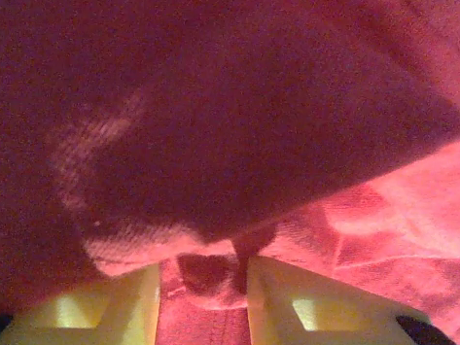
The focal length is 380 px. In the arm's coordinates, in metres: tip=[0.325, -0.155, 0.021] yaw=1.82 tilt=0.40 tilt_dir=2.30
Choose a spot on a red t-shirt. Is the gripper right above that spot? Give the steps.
Red t-shirt: at (217, 279)
Spot straight below the gripper: (192, 260)
Offset right in the picture: about 0.007 m
Offset up in the picture: about -0.007 m
Picture right, in the arm's axes = (cos(yaw), sin(yaw)) = (cos(1.82), sin(1.82)) = (-0.247, 0.969)
Picture up, in the arm's axes = (-sin(yaw), cos(yaw)) = (-0.969, -0.247)
Move = offset right * picture right + offset up * picture up = 0.007 * (-0.247, 0.969) + (-0.007) * (-0.969, -0.247) = (0.005, 0.009) m
Goal = tip + move = (0.325, -0.155) + (0.005, 0.009) = (0.330, -0.146) m
Length of the move = sqrt(0.005^2 + 0.009^2) = 0.010 m
Lined up (within 0.02 m)? 0.010 < 0.02, so yes
